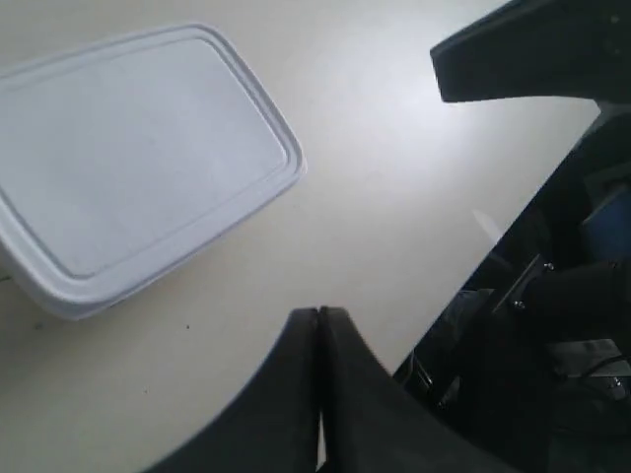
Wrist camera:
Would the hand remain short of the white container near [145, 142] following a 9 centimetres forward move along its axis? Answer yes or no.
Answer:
yes
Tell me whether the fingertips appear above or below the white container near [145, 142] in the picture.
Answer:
below
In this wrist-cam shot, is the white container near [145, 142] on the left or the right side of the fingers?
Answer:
left
